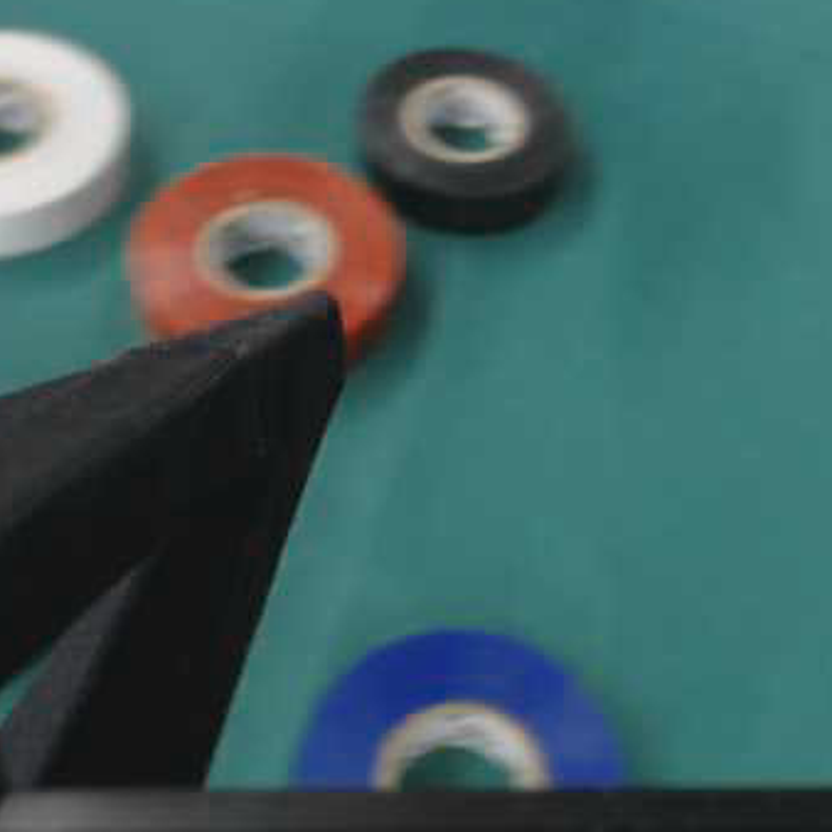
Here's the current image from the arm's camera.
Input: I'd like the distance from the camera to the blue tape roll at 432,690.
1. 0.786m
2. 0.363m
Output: 2
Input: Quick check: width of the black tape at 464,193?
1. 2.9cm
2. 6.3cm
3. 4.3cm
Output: 2
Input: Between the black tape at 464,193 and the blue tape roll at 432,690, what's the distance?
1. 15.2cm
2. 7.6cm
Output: 1
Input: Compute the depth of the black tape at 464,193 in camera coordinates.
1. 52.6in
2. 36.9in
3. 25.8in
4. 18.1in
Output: 4
